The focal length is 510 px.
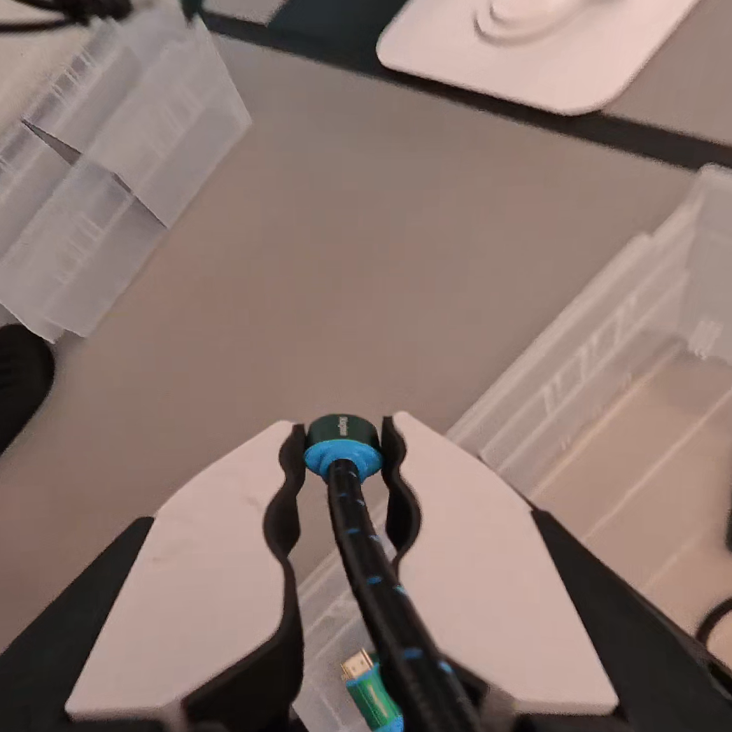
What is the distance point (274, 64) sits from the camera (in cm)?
56.9

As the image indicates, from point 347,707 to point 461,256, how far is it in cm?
29.3

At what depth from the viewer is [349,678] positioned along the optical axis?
22.5cm

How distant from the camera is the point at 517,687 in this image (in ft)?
0.196

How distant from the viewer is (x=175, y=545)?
82 mm

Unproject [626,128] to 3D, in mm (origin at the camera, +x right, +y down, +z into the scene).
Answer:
(168, -149, 376)

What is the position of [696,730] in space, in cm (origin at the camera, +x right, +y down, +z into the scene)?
(3.9, 4.3, 5.6)

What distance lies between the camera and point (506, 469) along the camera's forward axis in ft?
0.813

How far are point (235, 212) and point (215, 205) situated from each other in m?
0.029

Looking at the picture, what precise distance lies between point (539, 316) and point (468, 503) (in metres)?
0.261

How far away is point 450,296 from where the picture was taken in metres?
0.365

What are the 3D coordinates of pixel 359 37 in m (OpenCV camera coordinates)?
(-0.008, -0.293, 0.534)

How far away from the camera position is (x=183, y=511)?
0.091 meters

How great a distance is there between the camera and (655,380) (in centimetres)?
28.9

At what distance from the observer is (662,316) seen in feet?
0.873
